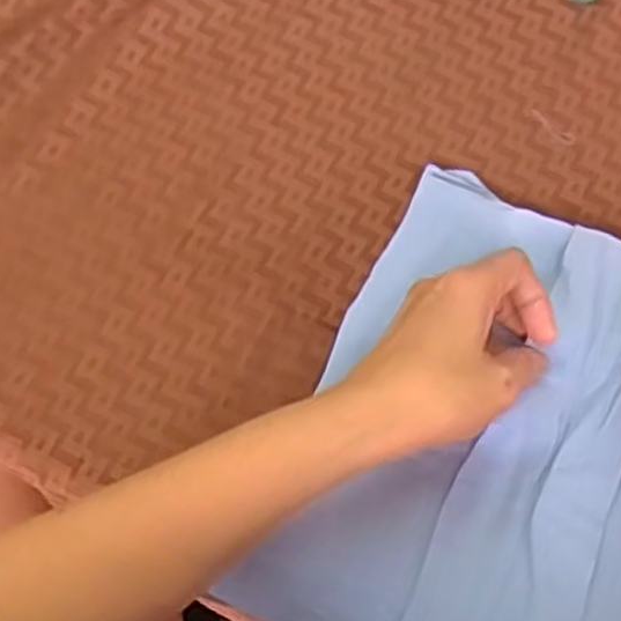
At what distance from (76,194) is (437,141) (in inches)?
8.57

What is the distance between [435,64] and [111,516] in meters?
0.369

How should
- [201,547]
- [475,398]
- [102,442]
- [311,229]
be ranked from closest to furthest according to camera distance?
[201,547]
[475,398]
[102,442]
[311,229]

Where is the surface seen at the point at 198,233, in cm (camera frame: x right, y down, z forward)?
(-6.5, -4.4, 53.2)

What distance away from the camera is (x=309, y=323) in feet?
1.669

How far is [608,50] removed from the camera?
1.911ft

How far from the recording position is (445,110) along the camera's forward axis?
0.567m

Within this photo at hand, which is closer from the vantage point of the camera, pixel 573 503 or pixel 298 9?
pixel 573 503

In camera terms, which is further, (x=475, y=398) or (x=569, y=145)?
(x=569, y=145)

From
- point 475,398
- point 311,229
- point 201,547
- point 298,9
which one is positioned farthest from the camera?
point 298,9

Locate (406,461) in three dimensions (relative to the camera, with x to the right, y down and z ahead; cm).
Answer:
(4.7, 7.5, 44.0)

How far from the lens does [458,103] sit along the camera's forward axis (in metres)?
0.568

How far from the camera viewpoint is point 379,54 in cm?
58.4

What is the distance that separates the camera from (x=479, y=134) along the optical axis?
0.559 meters

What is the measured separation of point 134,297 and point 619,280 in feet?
0.873

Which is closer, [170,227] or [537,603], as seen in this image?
[537,603]

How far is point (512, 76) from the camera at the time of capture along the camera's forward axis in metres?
0.576

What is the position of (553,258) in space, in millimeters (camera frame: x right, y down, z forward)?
(132, -28, 490)

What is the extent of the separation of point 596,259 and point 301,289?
0.164 metres

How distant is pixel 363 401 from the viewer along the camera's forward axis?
0.370 metres

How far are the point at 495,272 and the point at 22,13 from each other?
356mm

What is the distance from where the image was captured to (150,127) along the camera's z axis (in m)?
0.562

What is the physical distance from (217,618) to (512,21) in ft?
2.438
